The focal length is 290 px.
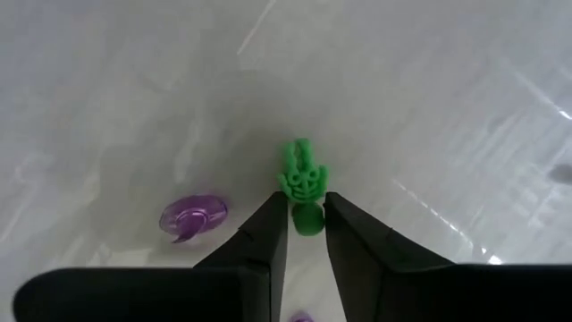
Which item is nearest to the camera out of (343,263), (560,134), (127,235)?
(343,263)

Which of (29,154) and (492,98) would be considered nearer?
(29,154)

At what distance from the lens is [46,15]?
0.299 feet

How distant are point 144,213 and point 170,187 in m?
0.013

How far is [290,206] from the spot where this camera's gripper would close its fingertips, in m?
0.008

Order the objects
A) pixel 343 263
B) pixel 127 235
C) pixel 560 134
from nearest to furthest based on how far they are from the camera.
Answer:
pixel 343 263 < pixel 127 235 < pixel 560 134

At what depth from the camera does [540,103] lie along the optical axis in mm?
122

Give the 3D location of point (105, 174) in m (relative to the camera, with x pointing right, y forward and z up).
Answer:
(-0.062, 0.101, -0.006)

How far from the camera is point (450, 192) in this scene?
0.123 m

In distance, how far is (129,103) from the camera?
3.88 inches

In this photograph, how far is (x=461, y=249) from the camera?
0.421 ft

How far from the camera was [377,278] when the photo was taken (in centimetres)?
6.4

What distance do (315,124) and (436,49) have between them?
0.055 meters

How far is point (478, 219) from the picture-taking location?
0.417 feet

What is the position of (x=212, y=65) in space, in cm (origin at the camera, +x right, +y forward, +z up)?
(-2.5, 10.1, 3.2)

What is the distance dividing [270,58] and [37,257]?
0.108 metres

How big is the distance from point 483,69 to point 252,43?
9.2cm

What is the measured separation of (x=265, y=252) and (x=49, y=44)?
0.096 m

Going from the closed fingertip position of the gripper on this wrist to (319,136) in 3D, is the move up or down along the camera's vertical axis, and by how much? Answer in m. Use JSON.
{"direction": "up", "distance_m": 0.027}

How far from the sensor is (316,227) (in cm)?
10.5

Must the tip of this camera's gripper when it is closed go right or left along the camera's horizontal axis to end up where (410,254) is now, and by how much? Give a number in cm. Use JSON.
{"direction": "right", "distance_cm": 1.7}

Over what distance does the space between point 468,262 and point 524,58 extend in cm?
9.0

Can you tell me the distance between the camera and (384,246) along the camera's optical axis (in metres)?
0.067

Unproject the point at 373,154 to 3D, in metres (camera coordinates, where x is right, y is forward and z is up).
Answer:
(0.035, 0.115, 0.002)

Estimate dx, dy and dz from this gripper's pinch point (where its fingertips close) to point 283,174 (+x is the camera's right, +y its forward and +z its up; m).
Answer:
(-0.011, -0.005, 0.013)

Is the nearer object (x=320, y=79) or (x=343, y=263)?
(x=343, y=263)
